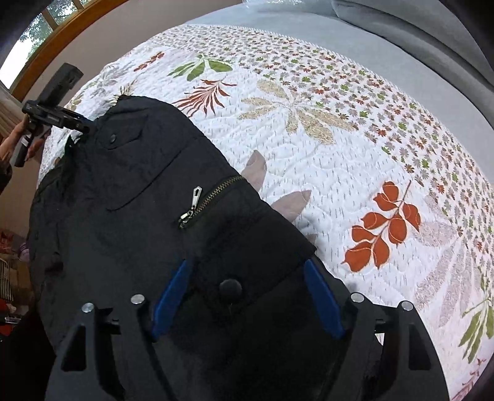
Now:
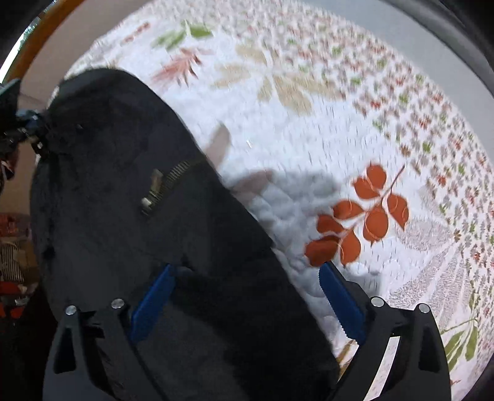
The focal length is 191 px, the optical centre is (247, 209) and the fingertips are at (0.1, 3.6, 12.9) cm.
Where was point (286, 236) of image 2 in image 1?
[328, 247]
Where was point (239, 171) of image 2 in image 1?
[277, 193]
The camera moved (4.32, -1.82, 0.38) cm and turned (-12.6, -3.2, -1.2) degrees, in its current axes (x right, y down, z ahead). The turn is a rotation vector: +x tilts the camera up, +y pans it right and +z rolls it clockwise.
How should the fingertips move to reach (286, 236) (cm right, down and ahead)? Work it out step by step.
Match in image 1: (328, 247)
Lens distortion: too large to triangulate
Depth by eye ~ 13.5 cm
Right of the camera = (x - centre x) * depth / focal length = (286 - 247) * 13.5 / 191 = 2.8 cm
Down from the camera = (y - centre y) * depth / focal length = (236 - 209) * 13.5 / 191 = 1.9 cm
Offset = (right, down, depth) - fingertips = (2.8, 1.9, 13.5) - (0.1, 3.6, 12.9) = (2.7, -1.7, 0.6) cm
Would the fingertips close on that exact spot? maybe
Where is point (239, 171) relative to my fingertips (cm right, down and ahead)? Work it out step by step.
Match in image 1: (277, 193)
Lens distortion: small
Without the rotation = (277, 193) rotated by (12.6, 3.2, 1.2) degrees = (290, 150)
Disparity in x = 290 - 239 = 51 px
Pixels from centre = 290 - 247 = 43 px
Depth = (focal length * move right - pixels from centre * move ahead) / disparity = (191 * 4.32 - 43 * 0.38) / 51 = (825.12 - 16.34) / 51 = 808.78 / 51 = 15.9 cm
Right of the camera = (x - centre x) * depth / focal length = (239 - 247) * 15.9 / 191 = -0.7 cm
Down from the camera = (y - centre y) * depth / focal length = (171 - 209) * 15.9 / 191 = -3.2 cm
Offset = (right, down, depth) - fingertips = (-0.7, -3.2, 15.9) - (0.1, 3.6, 12.9) = (-0.8, -6.8, 3.0) cm
Would the fingertips close on that exact spot? no
